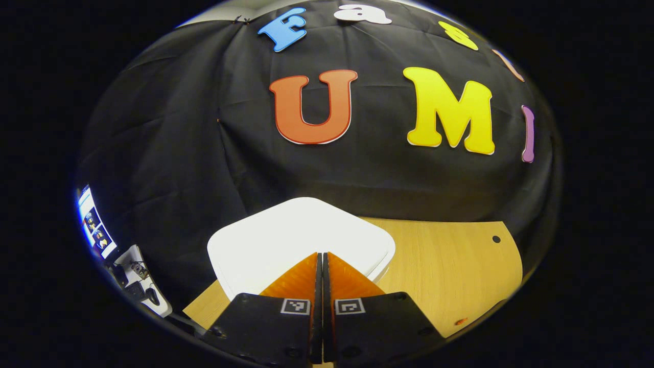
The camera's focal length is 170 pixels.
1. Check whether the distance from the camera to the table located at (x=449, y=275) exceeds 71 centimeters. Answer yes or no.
No.
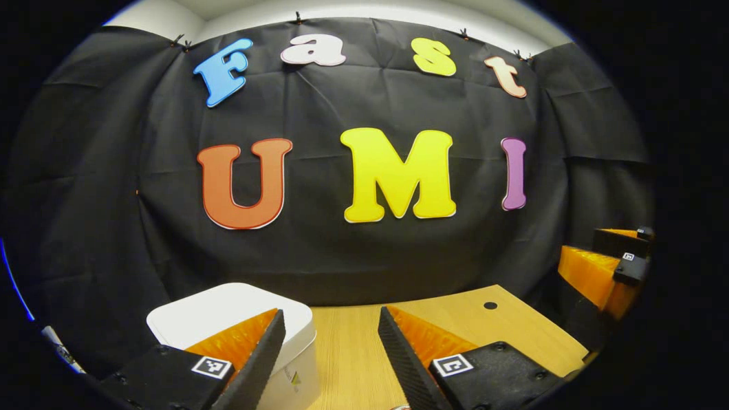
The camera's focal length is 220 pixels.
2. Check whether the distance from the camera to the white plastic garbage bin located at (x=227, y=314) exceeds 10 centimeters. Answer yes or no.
Yes.
